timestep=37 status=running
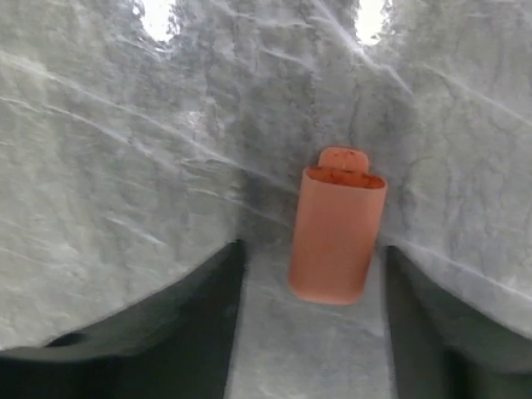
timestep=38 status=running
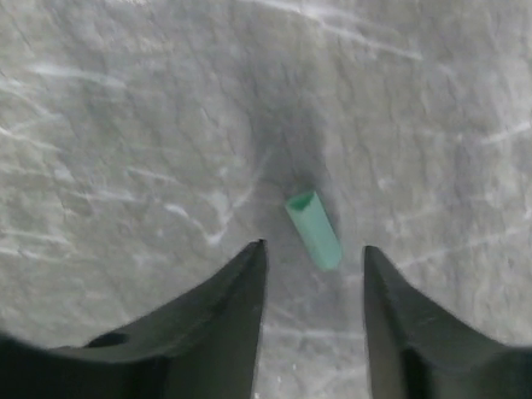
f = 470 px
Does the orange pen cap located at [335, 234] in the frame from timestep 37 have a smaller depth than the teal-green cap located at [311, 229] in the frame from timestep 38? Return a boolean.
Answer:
true
